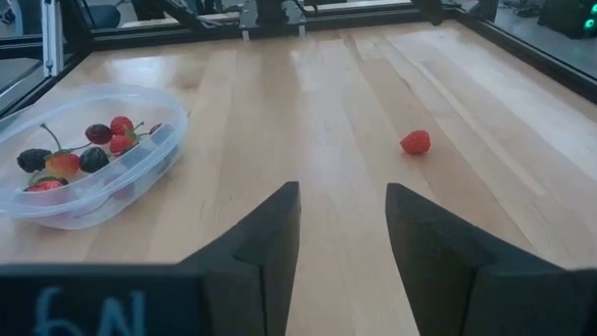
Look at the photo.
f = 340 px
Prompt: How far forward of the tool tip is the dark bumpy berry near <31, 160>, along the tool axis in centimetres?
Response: 19.5 cm

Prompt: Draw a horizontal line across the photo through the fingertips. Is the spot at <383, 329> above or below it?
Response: Below

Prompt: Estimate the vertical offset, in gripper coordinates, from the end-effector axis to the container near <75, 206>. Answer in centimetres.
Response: Down by 6.7 cm

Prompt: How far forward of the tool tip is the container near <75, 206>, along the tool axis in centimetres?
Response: 11.7 cm

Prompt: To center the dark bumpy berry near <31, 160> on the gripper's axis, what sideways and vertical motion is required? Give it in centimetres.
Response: Left by 27.8 cm, then down by 6.2 cm

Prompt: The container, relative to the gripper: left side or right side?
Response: Left

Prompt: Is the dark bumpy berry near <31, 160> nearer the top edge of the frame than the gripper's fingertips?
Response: Yes

